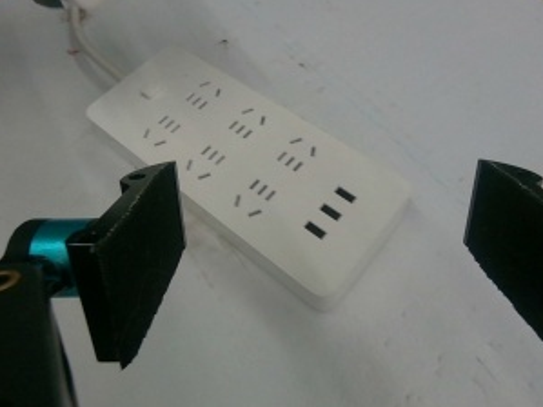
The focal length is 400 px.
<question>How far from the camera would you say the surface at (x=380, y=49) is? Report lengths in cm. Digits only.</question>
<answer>32.0</answer>
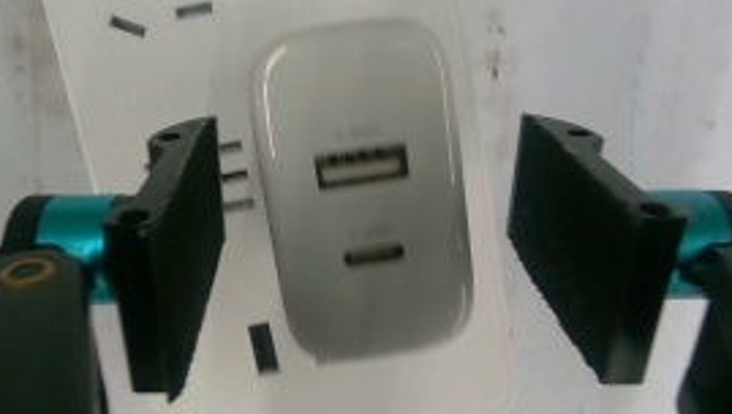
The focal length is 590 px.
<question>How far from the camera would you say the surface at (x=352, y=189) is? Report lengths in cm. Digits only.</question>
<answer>11.7</answer>
